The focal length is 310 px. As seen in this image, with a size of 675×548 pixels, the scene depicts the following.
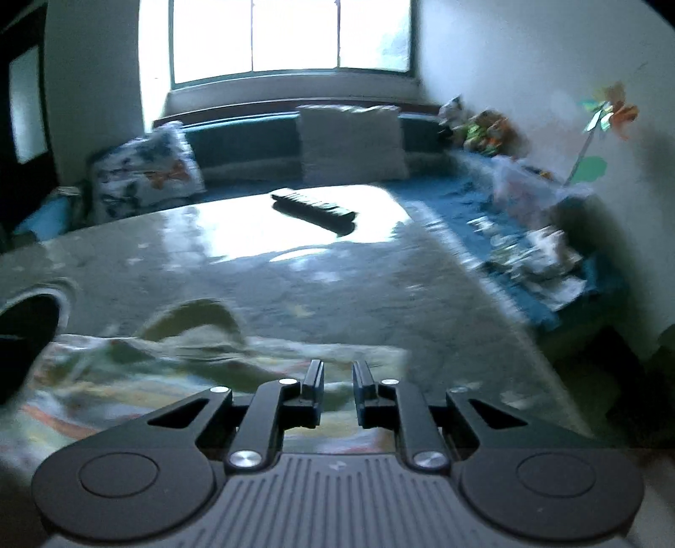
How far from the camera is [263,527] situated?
0.128 ft

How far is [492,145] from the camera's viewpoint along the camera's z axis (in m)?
1.473

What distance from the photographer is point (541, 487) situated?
4.0 cm

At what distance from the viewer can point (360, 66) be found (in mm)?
2139

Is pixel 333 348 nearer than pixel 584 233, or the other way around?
pixel 333 348

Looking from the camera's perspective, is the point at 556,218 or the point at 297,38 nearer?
the point at 556,218

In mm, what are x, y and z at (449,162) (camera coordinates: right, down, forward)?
(687, -800, 1739)

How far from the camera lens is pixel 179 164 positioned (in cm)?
139.2

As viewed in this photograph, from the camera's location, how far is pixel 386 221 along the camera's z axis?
441 millimetres

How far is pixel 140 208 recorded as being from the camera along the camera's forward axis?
1.306 m

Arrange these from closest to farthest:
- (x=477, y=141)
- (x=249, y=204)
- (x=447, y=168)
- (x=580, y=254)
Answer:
(x=249, y=204) < (x=580, y=254) < (x=477, y=141) < (x=447, y=168)

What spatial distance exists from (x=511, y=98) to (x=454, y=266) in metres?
1.635

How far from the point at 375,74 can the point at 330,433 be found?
2732mm

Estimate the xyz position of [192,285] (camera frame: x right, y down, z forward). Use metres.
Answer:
(-0.160, -0.007, 0.320)

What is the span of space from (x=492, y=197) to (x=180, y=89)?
7.652 feet

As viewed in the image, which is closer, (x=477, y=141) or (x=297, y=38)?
(x=477, y=141)

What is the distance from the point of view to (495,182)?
4.171 feet

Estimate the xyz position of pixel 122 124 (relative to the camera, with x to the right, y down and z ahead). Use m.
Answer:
(-1.346, -1.047, 1.400)

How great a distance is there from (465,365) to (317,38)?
273.6cm

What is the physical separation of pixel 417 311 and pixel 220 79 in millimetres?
2616

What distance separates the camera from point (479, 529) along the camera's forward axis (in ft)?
0.117

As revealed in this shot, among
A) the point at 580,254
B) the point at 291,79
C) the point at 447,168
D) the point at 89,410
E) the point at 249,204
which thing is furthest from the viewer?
the point at 291,79

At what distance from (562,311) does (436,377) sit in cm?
79.4
